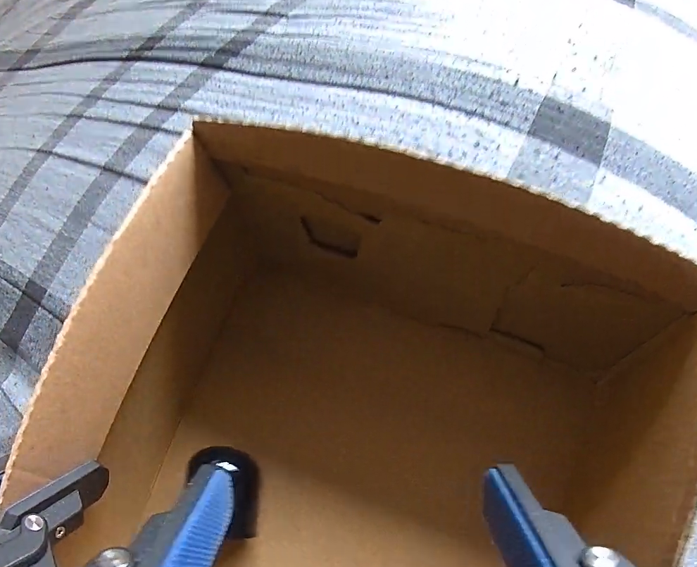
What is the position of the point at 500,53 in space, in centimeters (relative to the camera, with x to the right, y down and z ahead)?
(12.3, -19.9, 31.4)

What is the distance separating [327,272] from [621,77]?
0.316 meters

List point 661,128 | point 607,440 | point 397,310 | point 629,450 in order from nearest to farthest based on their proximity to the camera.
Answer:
point 629,450
point 607,440
point 397,310
point 661,128

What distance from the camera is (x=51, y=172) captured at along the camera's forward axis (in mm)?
321

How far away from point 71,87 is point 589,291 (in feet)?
1.693

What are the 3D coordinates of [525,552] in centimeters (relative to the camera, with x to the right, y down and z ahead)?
(3.7, 5.4, 7.1)

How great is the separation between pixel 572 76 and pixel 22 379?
47.9 centimetres

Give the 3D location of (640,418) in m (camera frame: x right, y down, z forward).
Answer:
(0.118, 0.049, 0.140)

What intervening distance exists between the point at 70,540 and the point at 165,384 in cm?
9.0

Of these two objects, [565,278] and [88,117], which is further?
[88,117]

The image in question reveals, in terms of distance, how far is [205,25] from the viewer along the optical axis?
389mm

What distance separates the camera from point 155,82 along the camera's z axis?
35.4cm

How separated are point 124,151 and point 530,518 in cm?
36.5

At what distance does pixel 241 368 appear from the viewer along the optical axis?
22.5cm

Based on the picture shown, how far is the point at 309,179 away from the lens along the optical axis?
17.0cm

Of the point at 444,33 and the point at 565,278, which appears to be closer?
the point at 565,278

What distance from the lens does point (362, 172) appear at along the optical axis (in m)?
0.153

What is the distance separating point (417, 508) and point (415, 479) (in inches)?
0.58

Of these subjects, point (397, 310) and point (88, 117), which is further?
point (88, 117)

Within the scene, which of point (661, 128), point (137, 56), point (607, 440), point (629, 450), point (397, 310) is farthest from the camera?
point (137, 56)

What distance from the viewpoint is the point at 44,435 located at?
0.398 feet

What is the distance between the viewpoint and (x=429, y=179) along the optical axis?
0.469 feet

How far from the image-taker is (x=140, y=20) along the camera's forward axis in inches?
16.59
